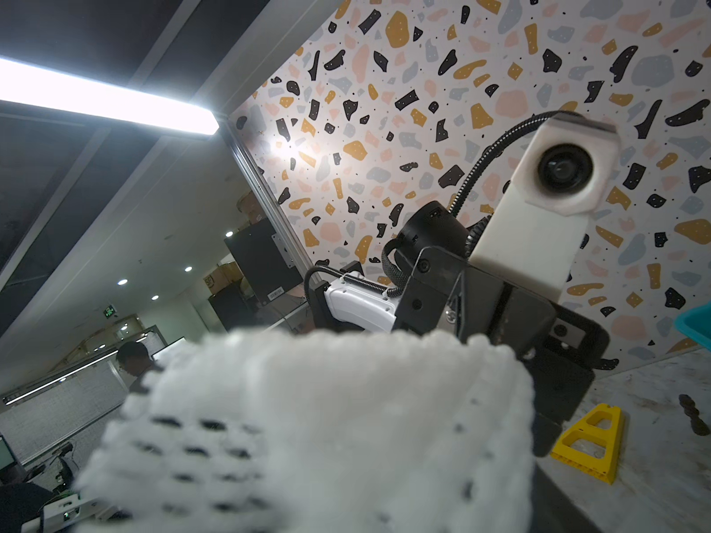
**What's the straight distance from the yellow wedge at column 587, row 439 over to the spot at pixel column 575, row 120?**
It comes to 559 millimeters.

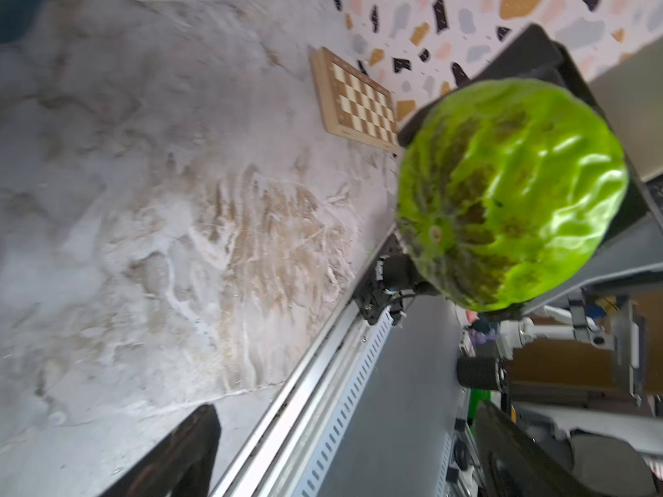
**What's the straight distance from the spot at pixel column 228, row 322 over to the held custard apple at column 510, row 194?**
It comes to 284 millimeters.

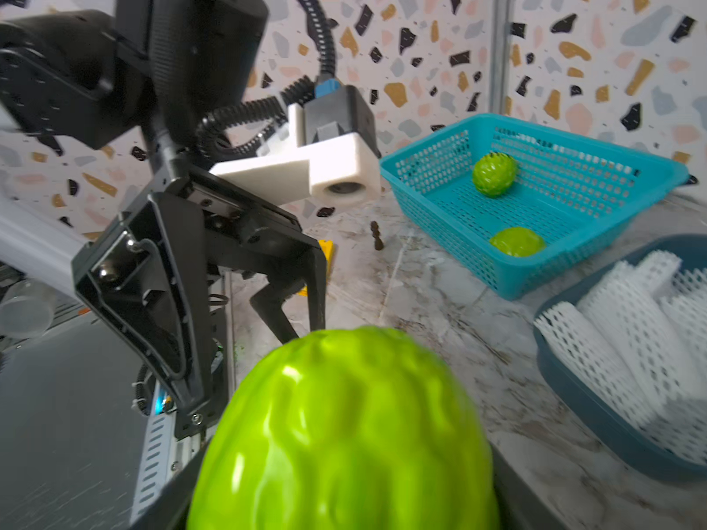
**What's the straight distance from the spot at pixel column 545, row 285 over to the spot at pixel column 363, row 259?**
It comes to 278 millimeters.

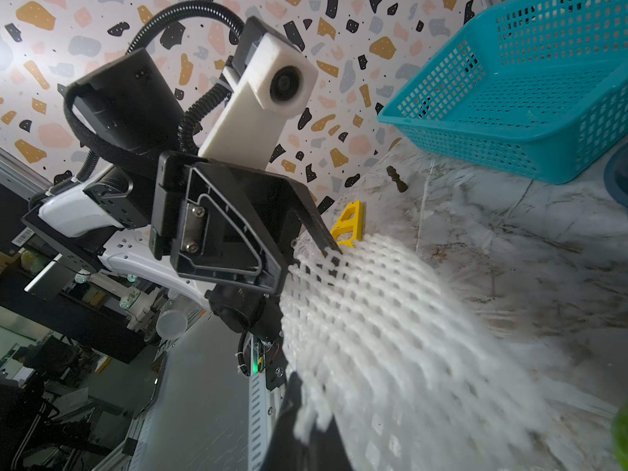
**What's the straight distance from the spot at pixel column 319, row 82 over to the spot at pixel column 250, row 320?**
It comes to 520 millimeters.

